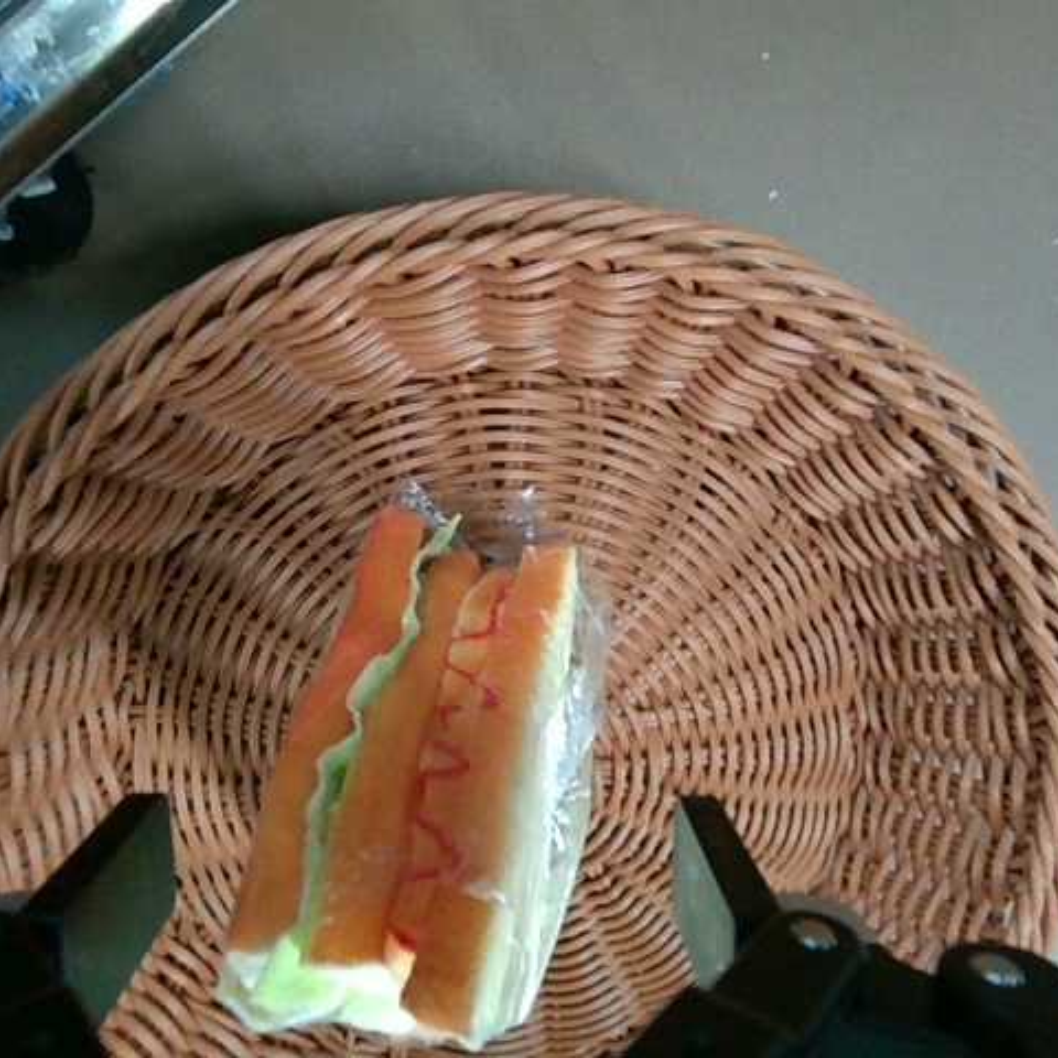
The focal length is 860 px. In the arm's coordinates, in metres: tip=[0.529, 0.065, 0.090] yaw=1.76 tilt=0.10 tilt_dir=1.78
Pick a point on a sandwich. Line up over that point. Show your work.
Sandwich: pixel (477, 772)
Going straight down, the gripper lands at: (429, 814)
Gap right in the image ≈ 0.009 m
Gap up in the image ≈ 0.013 m
Image right, in the arm's axes = (cos(yaw), sin(yaw)) = (cos(1.76), sin(1.76)) = (-0.188, 0.982)
Image up, in the arm's axes = (-sin(yaw), cos(yaw)) = (-0.982, -0.188)
Move = gap right · image right + gap up · image up = 0.009 · (-0.188, 0.982) + 0.013 · (-0.982, -0.188) = (-0.014, 0.006) m
Goal = tip + move = (0.529, 0.065) + (-0.014, 0.006) = (0.515, 0.071) m
Distance to move = √((-0.014)² + 0.006²) = 0.015 m
Already lined up (within 0.02 m)? 0.015 < 0.02, so yes
